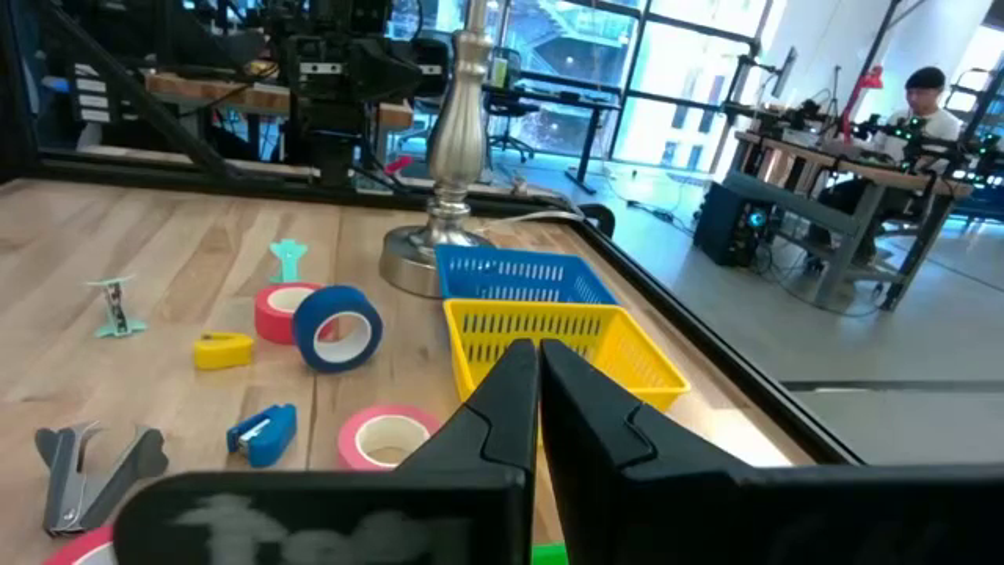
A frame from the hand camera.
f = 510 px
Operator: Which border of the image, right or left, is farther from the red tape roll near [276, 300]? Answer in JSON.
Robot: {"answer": "right"}
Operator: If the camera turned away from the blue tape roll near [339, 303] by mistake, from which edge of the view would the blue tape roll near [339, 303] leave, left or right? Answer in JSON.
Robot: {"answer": "left"}
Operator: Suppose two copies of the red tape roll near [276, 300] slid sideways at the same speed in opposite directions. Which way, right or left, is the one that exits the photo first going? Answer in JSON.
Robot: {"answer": "left"}
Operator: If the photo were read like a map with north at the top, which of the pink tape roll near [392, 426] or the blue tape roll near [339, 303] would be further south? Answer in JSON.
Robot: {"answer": "the pink tape roll"}
